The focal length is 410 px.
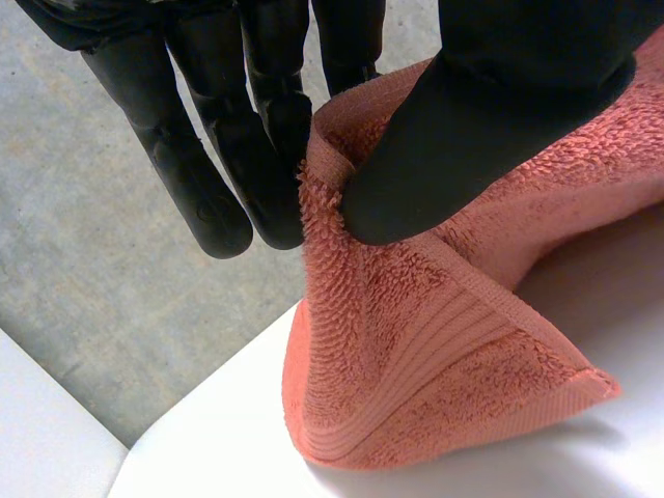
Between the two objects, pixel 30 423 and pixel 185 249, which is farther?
pixel 185 249

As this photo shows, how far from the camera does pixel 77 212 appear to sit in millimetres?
556

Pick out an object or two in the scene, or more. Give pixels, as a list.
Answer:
- towel (416, 363)

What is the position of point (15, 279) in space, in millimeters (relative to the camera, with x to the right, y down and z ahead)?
(-429, 37, 545)

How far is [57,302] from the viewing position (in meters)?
0.559

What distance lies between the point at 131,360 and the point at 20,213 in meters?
0.249

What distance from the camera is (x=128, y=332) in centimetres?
58.4

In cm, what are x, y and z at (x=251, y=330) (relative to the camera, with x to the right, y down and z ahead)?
(-12.5, 12.0, 62.5)

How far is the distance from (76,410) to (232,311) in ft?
0.797

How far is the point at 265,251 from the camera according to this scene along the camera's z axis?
2.036 feet

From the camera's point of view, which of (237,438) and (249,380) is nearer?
(237,438)

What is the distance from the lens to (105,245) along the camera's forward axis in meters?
0.568

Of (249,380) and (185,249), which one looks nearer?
(249,380)

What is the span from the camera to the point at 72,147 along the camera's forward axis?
549 mm

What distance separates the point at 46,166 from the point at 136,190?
116mm

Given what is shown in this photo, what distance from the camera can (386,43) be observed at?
2.095 feet

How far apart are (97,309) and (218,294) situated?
16.7 cm

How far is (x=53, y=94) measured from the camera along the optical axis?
1.769ft
